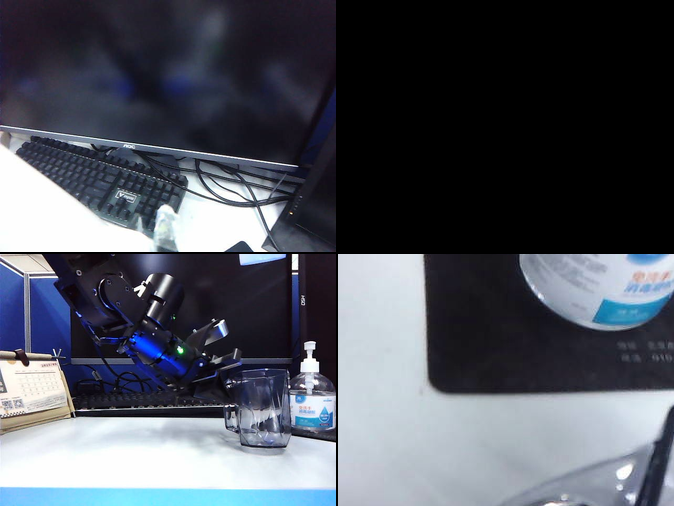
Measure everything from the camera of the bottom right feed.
the spot at pixel column 338, row 386 distance to camera (cm) = 18.1
d(the spot at pixel column 425, row 371, the spot at pixel column 447, row 341) (cm) = 1.8
lens-to-spot at pixel column 425, row 371 distance (cm) = 19.2
